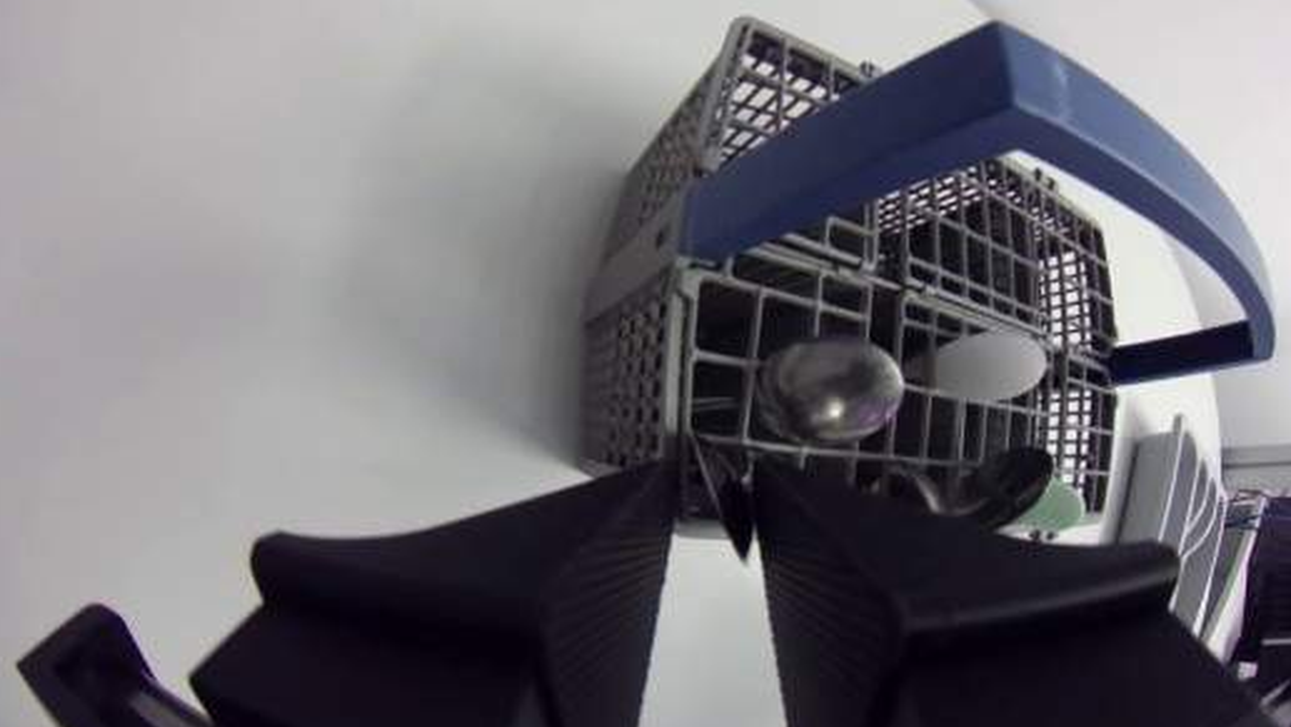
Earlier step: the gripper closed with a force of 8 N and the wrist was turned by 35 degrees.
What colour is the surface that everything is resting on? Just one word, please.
White
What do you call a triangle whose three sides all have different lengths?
A scalene triangle
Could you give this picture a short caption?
Gripper reaching into a cutlery basket
The steel spoon located at (832, 388): how wide, in centimetres?
about 3.3 centimetres
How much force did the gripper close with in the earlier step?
The gripper closed with a force of 8 N.
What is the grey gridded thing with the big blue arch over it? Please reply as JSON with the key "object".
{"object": "cutlery basket"}
